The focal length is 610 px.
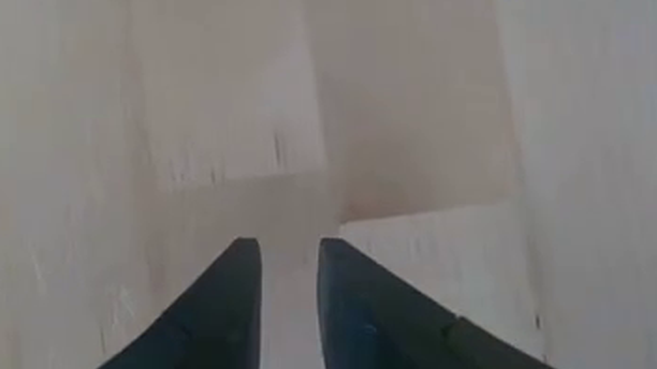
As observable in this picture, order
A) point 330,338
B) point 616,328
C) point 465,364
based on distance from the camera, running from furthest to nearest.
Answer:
point 616,328 → point 330,338 → point 465,364

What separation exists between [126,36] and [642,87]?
0.434 ft

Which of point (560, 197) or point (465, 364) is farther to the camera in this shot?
point (560, 197)

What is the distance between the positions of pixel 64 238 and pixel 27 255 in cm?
1.2

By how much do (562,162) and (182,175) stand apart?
9.6 centimetres

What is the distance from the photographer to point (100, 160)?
16.2 centimetres

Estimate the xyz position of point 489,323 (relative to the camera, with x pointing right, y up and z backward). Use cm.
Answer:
(3.9, -3.5, -16.1)

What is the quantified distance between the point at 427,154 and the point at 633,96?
5.1 cm

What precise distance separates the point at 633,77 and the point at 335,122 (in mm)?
72

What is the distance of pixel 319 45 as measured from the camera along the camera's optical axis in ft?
0.53

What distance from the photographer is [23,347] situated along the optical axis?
161 mm

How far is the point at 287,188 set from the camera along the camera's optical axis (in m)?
0.16

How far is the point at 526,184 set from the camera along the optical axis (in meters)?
0.16

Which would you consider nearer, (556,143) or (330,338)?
(330,338)

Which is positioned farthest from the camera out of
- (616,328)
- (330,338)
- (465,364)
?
(616,328)

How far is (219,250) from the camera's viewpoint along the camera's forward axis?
161 millimetres

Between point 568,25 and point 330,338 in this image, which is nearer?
point 330,338

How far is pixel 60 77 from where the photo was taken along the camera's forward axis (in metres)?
0.16

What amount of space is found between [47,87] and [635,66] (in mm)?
153

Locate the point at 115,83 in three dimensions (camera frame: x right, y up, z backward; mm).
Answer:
(-59, 28, -162)

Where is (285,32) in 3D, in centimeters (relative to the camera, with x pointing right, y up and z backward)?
(-1.2, 4.0, -16.2)

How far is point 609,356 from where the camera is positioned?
0.529ft

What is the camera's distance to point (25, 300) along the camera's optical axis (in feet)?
0.53
